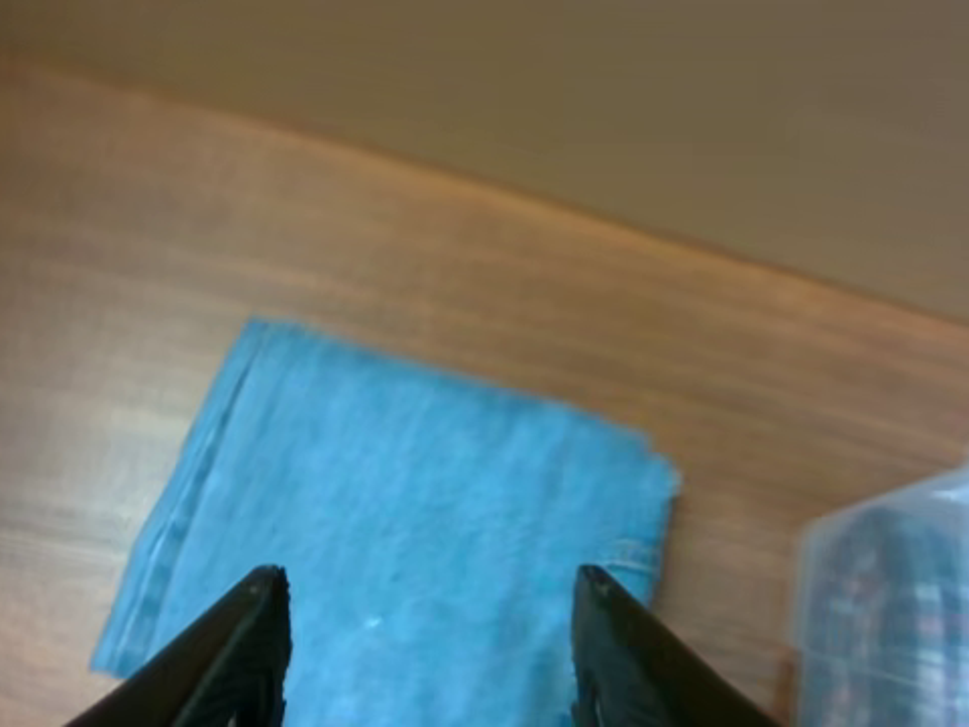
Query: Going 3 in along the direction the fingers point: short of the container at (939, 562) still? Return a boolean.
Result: True
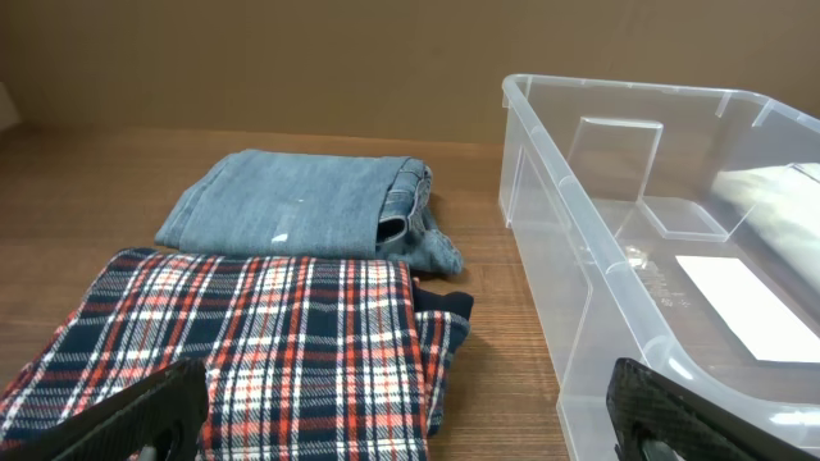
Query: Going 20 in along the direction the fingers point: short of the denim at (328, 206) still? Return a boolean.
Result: False
